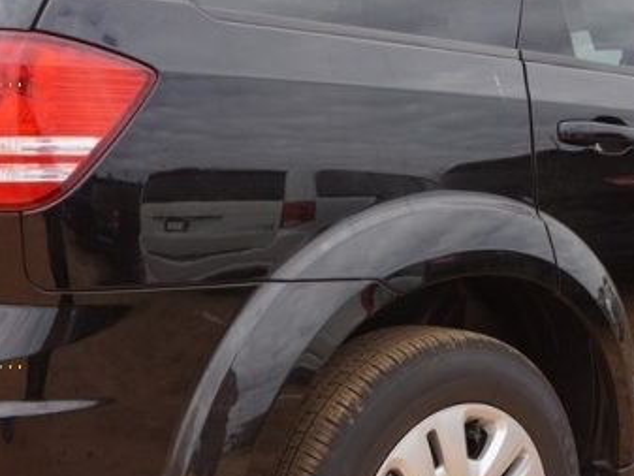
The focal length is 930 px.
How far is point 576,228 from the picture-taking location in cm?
203

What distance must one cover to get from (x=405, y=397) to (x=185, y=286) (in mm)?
476

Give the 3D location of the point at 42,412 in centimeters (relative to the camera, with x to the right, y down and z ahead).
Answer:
(-42, 27, 146)

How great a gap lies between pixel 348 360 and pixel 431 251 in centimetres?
26

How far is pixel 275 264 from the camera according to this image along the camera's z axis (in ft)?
5.27

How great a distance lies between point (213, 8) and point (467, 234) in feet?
2.09

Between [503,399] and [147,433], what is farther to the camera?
[503,399]

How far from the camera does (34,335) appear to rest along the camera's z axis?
1.46 meters

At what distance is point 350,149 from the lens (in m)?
1.70

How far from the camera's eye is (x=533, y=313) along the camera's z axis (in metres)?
2.16

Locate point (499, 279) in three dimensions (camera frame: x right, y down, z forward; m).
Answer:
(0.40, 0.09, 2.02)

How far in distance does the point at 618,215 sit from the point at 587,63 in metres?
0.37

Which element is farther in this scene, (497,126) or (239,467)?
(497,126)

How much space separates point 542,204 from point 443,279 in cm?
34

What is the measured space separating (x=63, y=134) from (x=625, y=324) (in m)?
1.32

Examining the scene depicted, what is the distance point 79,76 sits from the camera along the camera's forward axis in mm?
1501

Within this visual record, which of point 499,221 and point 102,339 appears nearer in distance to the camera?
point 102,339

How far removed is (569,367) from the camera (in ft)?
7.08

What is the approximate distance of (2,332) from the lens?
1.47m

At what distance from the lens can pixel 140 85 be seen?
152 cm

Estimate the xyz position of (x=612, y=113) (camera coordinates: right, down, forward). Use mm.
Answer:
(686, -287, 2122)
